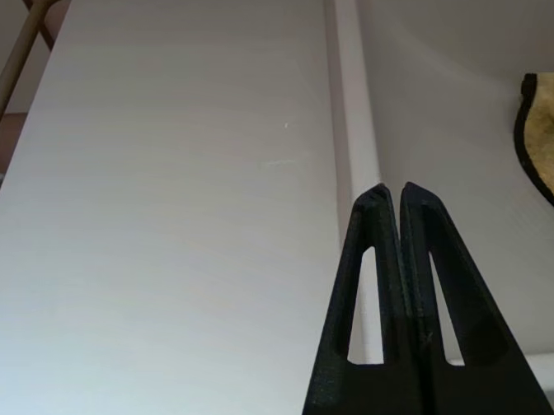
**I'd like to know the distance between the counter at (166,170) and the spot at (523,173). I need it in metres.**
~0.28 metres

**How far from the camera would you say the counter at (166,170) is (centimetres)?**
36 centimetres, roughly.

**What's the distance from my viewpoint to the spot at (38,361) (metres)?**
0.29 metres.

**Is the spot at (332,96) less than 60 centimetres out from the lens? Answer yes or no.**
yes

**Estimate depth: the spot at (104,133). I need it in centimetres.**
Approximately 38 centimetres.

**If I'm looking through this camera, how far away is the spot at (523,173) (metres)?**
The spot at (523,173) sits about 0.42 metres away.

